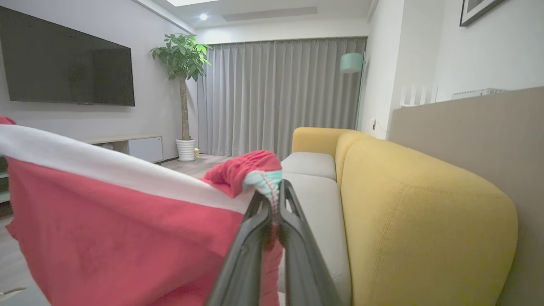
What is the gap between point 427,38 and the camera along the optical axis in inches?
57.52

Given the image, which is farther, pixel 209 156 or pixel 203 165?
pixel 209 156

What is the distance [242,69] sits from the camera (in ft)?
12.563

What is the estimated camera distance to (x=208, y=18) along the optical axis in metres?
3.515

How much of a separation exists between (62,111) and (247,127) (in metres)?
2.605

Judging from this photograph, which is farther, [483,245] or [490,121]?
[490,121]

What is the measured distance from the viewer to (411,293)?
49.1 cm

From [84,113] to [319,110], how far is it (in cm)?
324.7

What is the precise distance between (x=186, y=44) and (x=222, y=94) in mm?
1037

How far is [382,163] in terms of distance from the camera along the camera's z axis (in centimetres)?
69.6

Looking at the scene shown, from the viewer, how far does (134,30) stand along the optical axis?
105.10 inches

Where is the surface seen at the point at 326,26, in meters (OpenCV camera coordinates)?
(0.878, -2.326, 3.337)

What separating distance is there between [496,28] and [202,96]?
4.111 metres

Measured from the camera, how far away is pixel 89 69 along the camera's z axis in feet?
7.077

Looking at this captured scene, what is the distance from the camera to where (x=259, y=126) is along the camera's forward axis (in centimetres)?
397.3

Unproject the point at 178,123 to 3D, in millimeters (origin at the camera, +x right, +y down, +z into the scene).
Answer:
(-1637, -814, 3628)

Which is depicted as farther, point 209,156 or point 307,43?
point 209,156
